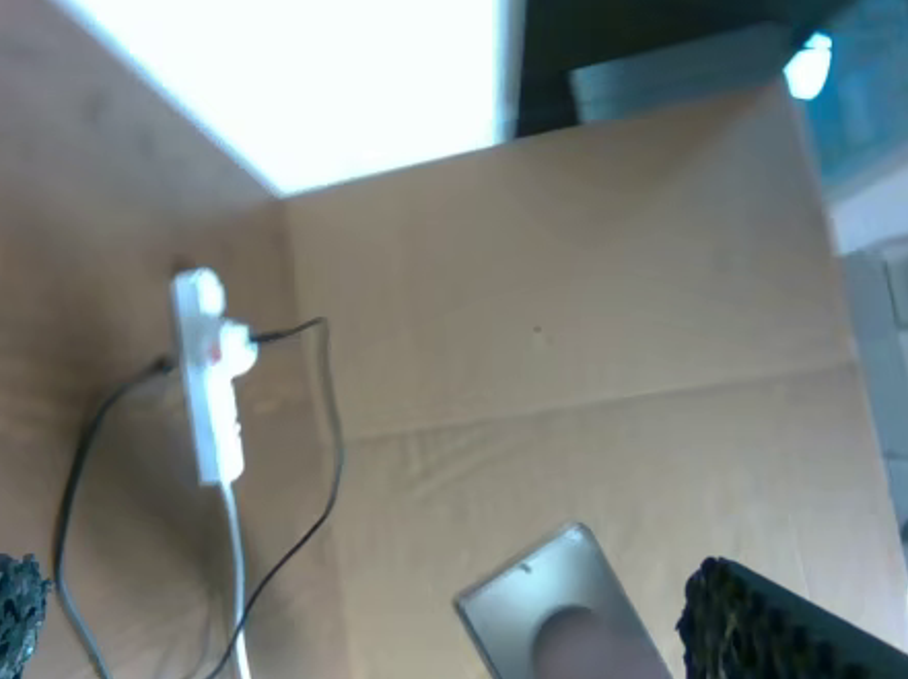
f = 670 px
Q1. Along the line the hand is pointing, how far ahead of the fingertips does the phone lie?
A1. Roughly 0.152 m.

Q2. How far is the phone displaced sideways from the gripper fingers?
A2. 0.097 m to the right.

